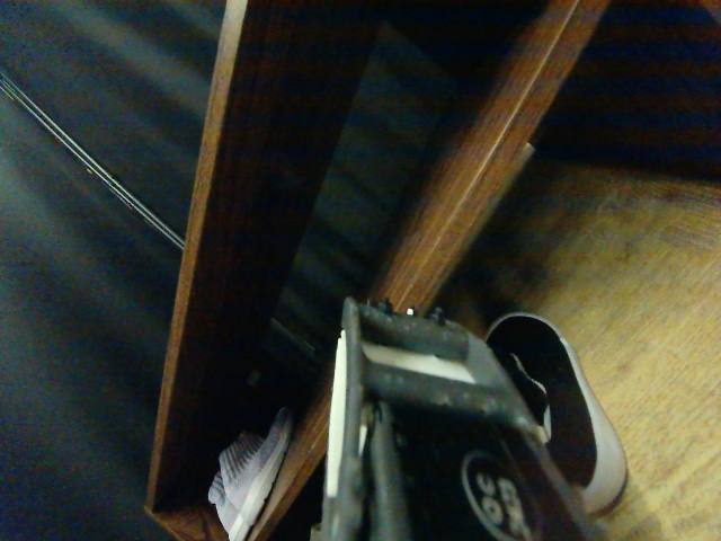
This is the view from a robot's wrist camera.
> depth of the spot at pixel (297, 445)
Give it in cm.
26.6 cm
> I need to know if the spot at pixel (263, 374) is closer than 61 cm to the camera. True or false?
true
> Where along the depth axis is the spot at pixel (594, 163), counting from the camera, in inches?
10.3 in
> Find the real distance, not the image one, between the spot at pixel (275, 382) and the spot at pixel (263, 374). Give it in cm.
1.9 cm
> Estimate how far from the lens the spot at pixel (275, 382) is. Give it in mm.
385 mm
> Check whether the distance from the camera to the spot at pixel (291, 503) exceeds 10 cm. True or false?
true
